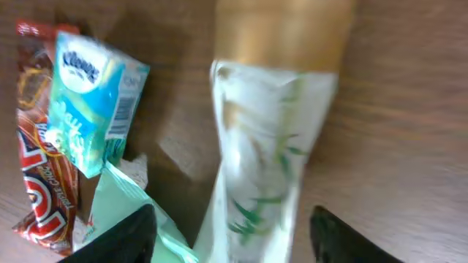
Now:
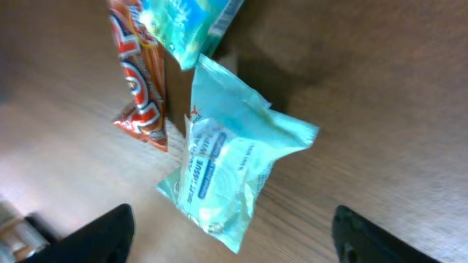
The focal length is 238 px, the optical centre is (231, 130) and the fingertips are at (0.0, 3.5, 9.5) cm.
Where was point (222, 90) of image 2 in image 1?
[124, 197]
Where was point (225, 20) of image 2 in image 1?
[121, 126]
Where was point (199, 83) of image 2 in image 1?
[102, 190]
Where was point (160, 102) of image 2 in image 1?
[68, 209]
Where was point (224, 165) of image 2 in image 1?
out of view
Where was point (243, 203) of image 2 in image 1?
out of view
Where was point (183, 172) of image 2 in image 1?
out of view
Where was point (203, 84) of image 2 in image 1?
[107, 190]
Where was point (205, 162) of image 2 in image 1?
out of view
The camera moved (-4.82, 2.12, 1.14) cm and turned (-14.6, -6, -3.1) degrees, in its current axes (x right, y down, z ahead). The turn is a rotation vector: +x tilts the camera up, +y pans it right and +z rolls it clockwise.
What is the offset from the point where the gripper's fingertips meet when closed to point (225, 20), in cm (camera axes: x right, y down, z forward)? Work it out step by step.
In image 1: (121, 126)
Lens distortion: small
Corrected for the turn = (121, 126) rotated by (14.6, 6, 3.1) degrees = (148, 60)
Parallax in x = 148 − 225 = -77 px
Pixels from centre = 148 − 231 = -83 px
Depth = (focal length × move right − pixels from centre × move ahead) ÷ parallax = (238 × (-4.82) − (-83) × 1.14) ÷ (-77) = (-1147.16 − (-94.62)) ÷ (-77) = -1052.54 ÷ (-77) = 13.7 cm
Right of the camera = (x − centre x) × depth ÷ focal length = (225 − 231) × 13.7 ÷ 238 = -0.3 cm
Down from the camera = (y − centre y) × depth ÷ focal length = (20 − 130) × 13.7 ÷ 238 = -6.3 cm
Offset = (right, down, depth) − fingertips = (-0.3, -6.3, 13.7) − (0.0, 3.5, 9.5) = (-0.3, -9.8, 4.2) cm
Would closing now pinch that exact spot? no
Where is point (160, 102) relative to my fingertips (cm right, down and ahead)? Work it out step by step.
In image 1: (68, 209)
Lens distortion: small
Corrected for the turn = (68, 209) rotated by (14.6, 6, 3.1) degrees = (106, 136)
Parallax in x = 106 − 160 = -54 px
Pixels from centre = 106 − 231 = -125 px
Depth = (focal length × move right − pixels from centre × move ahead) ÷ parallax = (238 × (-4.82) − (-125) × 1.14) ÷ (-54) = (-1147.16 − (-142.5)) ÷ (-54) = -1004.66 ÷ (-54) = 18.6 cm
Right of the camera = (x − centre x) × depth ÷ focal length = (160 − 231) × 18.6 ÷ 238 = -5.5 cm
Down from the camera = (y − centre y) × depth ÷ focal length = (102 − 130) × 18.6 ÷ 238 = -2.2 cm
Offset = (right, down, depth) − fingertips = (-5.5, -2.2, 18.6) − (0.0, 3.5, 9.5) = (-5.5, -5.7, 9.1) cm
Would closing now pinch that exact spot? no
